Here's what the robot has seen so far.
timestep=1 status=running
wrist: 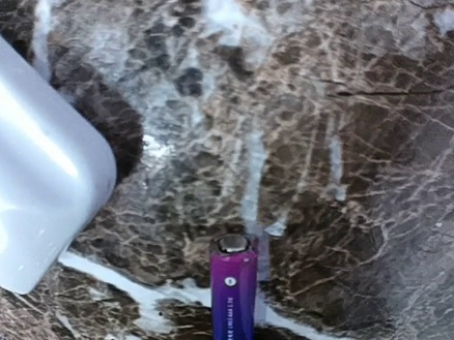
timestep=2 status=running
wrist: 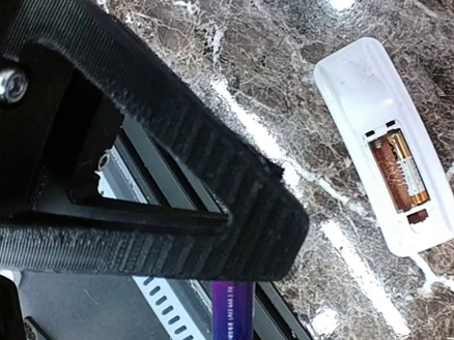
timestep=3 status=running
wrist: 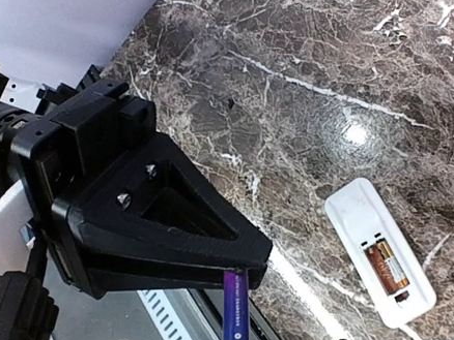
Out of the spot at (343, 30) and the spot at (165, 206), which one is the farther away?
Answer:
The spot at (343, 30).
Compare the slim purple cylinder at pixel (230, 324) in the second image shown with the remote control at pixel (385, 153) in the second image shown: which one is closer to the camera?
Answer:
The slim purple cylinder.
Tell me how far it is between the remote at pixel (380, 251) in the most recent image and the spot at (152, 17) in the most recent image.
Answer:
Approx. 54.4 centimetres.
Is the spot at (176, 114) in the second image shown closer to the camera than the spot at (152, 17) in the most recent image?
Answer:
Yes.
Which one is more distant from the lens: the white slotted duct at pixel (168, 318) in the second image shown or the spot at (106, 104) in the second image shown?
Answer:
The white slotted duct at pixel (168, 318) in the second image shown.
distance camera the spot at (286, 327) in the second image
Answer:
Approx. 25.7 centimetres.
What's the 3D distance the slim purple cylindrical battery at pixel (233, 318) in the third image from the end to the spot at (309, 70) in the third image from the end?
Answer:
Approx. 5.5 centimetres.
